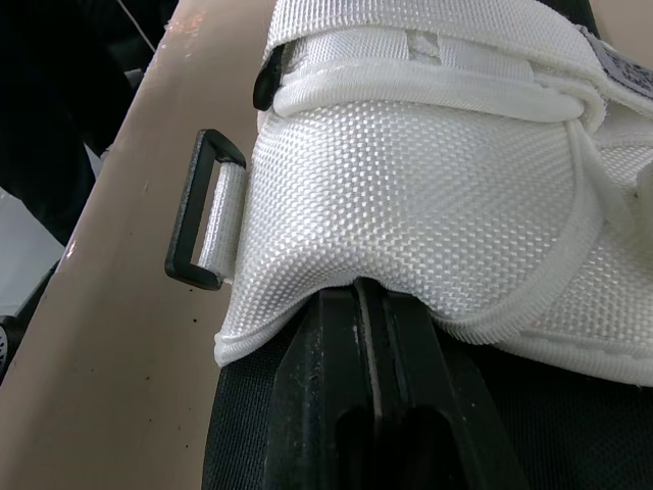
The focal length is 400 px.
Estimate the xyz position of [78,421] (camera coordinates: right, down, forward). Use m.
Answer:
(-0.075, 0.052, 0.118)

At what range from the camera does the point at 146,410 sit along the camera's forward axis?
116mm

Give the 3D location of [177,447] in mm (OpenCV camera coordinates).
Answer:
(-42, 54, 108)

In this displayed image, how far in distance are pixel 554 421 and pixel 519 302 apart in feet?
0.075

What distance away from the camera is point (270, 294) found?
3.10 inches

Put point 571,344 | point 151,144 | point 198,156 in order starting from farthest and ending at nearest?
1. point 151,144
2. point 198,156
3. point 571,344

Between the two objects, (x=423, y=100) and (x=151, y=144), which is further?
(x=151, y=144)

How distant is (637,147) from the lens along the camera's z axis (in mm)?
91

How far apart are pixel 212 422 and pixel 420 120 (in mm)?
76

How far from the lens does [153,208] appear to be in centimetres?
16.1

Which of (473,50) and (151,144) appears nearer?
(473,50)

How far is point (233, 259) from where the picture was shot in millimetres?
90

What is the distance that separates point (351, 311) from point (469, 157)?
3.5 cm

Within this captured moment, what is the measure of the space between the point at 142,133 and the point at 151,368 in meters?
0.120

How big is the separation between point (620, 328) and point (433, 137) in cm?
4.6

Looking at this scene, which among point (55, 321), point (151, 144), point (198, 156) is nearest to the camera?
point (198, 156)

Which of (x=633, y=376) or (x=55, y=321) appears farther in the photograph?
(x=55, y=321)

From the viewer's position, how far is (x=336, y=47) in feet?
0.255

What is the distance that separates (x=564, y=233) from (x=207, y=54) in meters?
0.214

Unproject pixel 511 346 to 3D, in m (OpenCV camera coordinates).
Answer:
(0.033, 0.018, 0.071)

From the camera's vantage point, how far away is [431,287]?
67 mm

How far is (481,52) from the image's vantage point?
0.252 feet

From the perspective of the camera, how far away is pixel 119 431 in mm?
114
